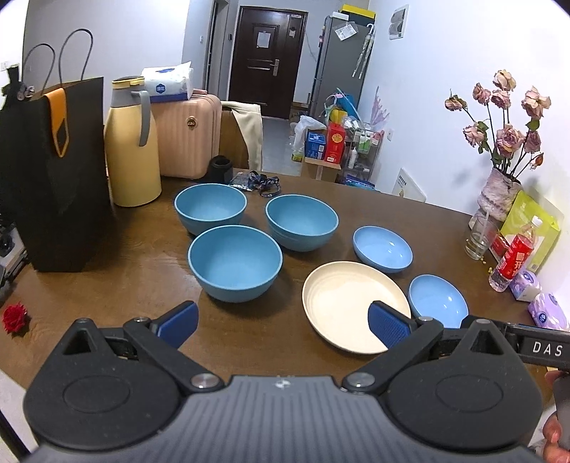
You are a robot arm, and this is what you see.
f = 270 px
> Work out how far point 110,196 is from the camera's viewpoint. Tell me briefly.
59.8 centimetres or so.
> Range to the yellow thermos jug? Answer in a sentence.
Its depth is about 49.5 centimetres.
